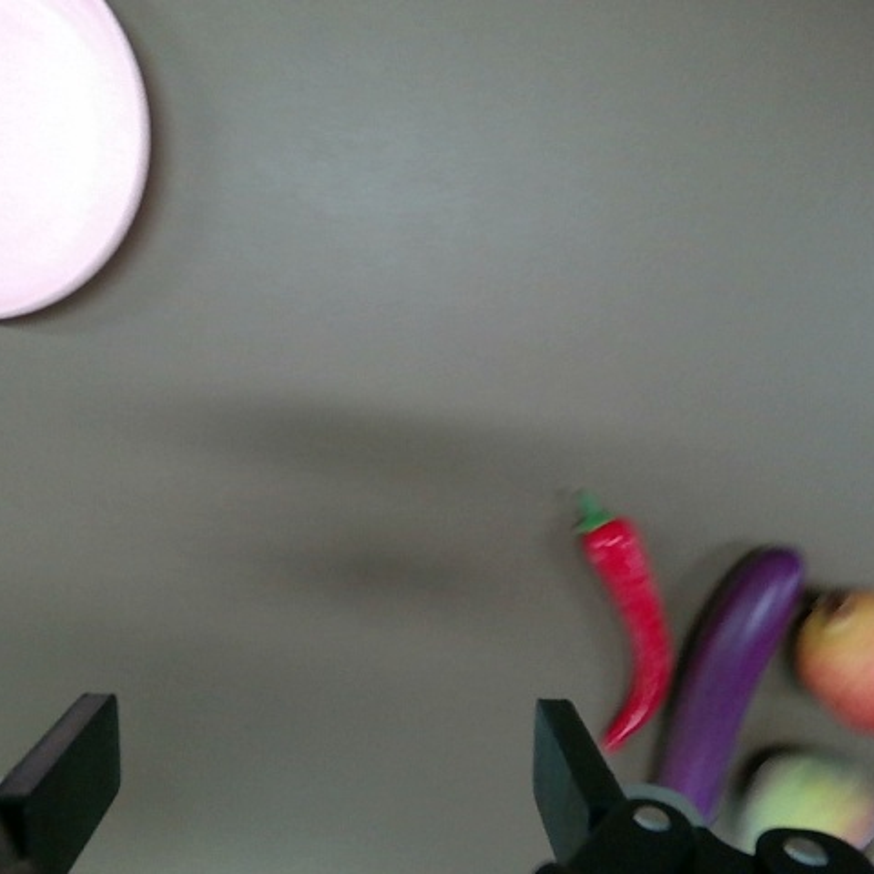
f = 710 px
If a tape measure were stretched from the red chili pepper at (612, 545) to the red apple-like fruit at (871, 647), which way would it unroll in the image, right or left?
Right
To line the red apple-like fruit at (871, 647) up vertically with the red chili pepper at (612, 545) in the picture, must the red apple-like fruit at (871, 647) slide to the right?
No
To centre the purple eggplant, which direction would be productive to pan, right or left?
Right
